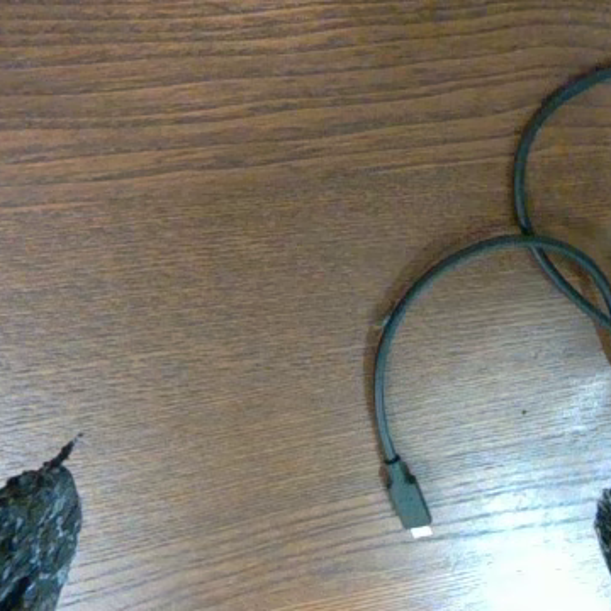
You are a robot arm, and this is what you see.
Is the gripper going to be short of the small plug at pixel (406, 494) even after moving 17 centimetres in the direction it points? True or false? False.
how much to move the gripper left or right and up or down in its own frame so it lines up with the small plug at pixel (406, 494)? 2.2 centimetres right, 9.5 centimetres down.
